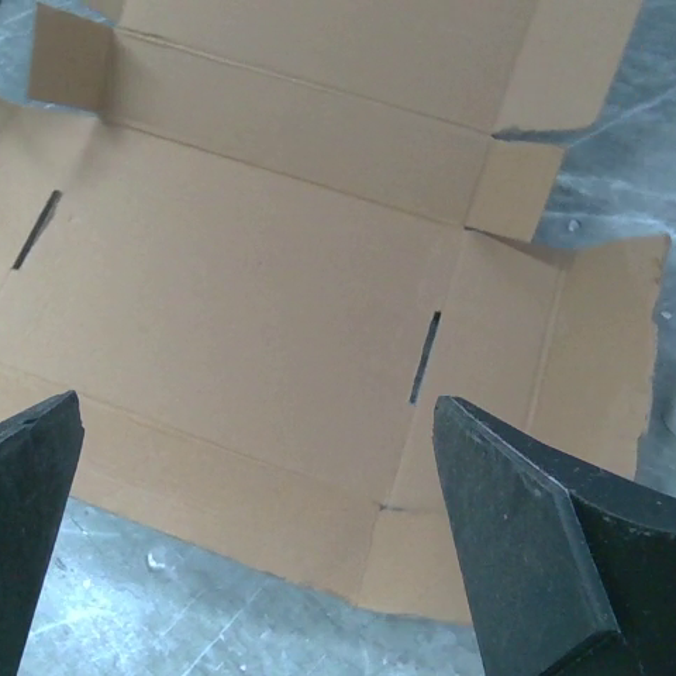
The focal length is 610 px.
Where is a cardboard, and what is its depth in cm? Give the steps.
Pixel: (258, 309)
Endpoints: (158, 527), (316, 87)
Span in pixels = √((316 - 158)² + (527 - 87)²) = 468 px
Real span ≈ 28.5 cm
Depth = focal length × real span / span in pixels = 610 × 28.5 / 468 = 37.1 cm
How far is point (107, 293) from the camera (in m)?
0.391
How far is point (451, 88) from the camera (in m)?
0.371
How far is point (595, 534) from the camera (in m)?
0.074
